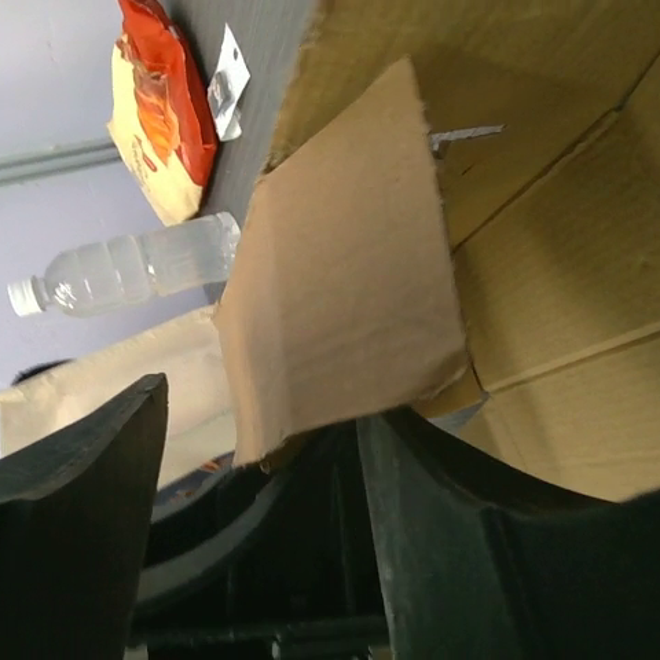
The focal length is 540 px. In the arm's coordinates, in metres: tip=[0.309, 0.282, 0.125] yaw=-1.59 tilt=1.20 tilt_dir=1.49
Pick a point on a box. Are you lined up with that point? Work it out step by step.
Box: at (575, 209)
Spot straight below the gripper: (566, 301)
Offset right in the picture ≈ -0.012 m
Offset up in the picture ≈ 0.029 m
Picture right, in the arm's axes = (cos(yaw), sin(yaw)) = (cos(-1.59), sin(-1.59)) = (-0.019, -1.000)
Picture up, in the arm's axes = (-sin(yaw), cos(yaw)) = (1.000, -0.019)
Move = offset right * picture right + offset up * picture up = -0.012 * (-0.019, -1.000) + 0.029 * (1.000, -0.019) = (0.029, 0.011) m
New position = tip + move = (0.309, 0.282) + (0.029, 0.011) = (0.338, 0.293) m
Distance to move = sqrt(0.029^2 + 0.011^2) = 0.031 m
Lined up (within 0.02 m)? 0.031 >= 0.02, so no
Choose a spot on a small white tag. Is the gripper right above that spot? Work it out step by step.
Small white tag: at (230, 79)
Spot straight below the gripper: (566, 301)
Offset right in the picture ≈ -0.306 m
Offset up in the picture ≈ -0.042 m (as if seen from straight overhead; perspective puts the point's pixel above the landing spot)
Picture right, in the arm's axes = (cos(yaw), sin(yaw)) = (cos(-1.59), sin(-1.59)) = (-0.019, -1.000)
Picture up, in the arm's axes = (-sin(yaw), cos(yaw)) = (1.000, -0.019)
Move = offset right * picture right + offset up * picture up = -0.306 * (-0.019, -1.000) + (-0.042) * (1.000, -0.019) = (-0.036, 0.307) m
New position = tip + move = (0.309, 0.282) + (-0.036, 0.307) = (0.273, 0.589) m
Distance to move = sqrt((-0.036)^2 + 0.307^2) = 0.309 m
Lined up (within 0.02 m)? 0.309 >= 0.02, so no
